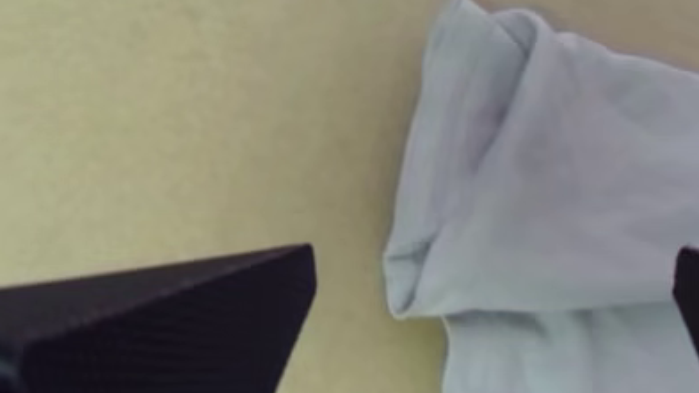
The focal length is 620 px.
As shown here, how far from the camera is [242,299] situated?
0.286 feet

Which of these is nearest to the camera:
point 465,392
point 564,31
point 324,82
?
point 465,392

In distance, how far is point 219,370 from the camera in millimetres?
82

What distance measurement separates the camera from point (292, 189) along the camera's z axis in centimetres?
24.2

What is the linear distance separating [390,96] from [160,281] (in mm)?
200

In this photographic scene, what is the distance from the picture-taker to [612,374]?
0.24m

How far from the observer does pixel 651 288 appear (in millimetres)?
252

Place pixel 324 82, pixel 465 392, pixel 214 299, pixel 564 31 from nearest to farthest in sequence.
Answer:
1. pixel 214 299
2. pixel 465 392
3. pixel 324 82
4. pixel 564 31

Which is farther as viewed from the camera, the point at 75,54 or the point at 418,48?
the point at 418,48

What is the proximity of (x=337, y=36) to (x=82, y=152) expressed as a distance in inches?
4.82

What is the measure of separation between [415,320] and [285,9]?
146mm

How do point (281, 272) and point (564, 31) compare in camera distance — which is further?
point (564, 31)

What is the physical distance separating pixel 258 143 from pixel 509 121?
112 millimetres

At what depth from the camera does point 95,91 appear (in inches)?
9.46

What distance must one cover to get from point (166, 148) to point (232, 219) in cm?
3.9

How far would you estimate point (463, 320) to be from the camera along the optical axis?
0.24 m

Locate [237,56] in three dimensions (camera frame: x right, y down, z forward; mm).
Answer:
(-49, -58, 257)

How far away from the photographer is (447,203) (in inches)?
9.88

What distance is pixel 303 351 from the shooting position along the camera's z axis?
0.22m

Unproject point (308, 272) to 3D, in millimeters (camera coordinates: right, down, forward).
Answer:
(-8, 14, 110)

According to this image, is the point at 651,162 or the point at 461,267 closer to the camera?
the point at 461,267

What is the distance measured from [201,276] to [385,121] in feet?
0.62

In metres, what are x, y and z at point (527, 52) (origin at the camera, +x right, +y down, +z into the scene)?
(0.085, -0.069, 0.281)
